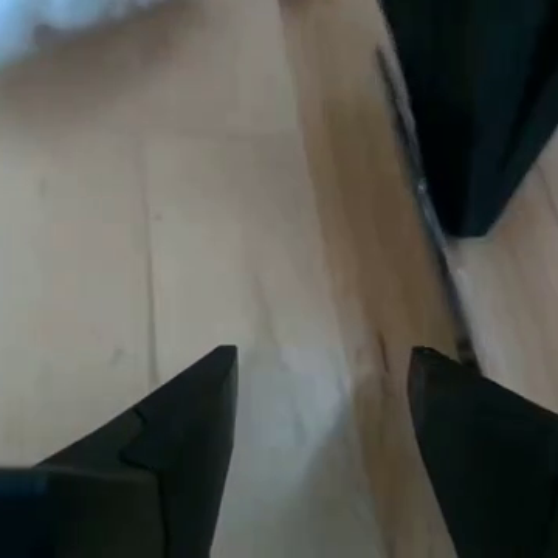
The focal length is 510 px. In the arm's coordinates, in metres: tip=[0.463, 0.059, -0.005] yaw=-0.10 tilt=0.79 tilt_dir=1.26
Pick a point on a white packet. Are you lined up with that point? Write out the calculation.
White packet: pixel (13, 36)
Spot straight below the gripper: (314, 376)
Offset right in the picture: about -0.074 m
Offset up in the picture: about 0.070 m
Picture right, in the arm's axes = (cos(yaw), sin(yaw)) = (cos(-0.10), sin(-0.10)) = (0.995, -0.100)
Picture up, in the arm's axes = (-sin(yaw), cos(yaw)) = (0.100, 0.995)
Move = offset right * picture right + offset up * picture up = -0.074 * (0.995, -0.100) + 0.070 * (0.100, 0.995) = (-0.067, 0.077) m
New position = tip + move = (0.463, 0.059) + (-0.067, 0.077) = (0.396, 0.136) m
Length of the move = sqrt((-0.067)^2 + 0.077^2) = 0.102 m
Lined up (within 0.02 m)? 0.102 >= 0.02, so no
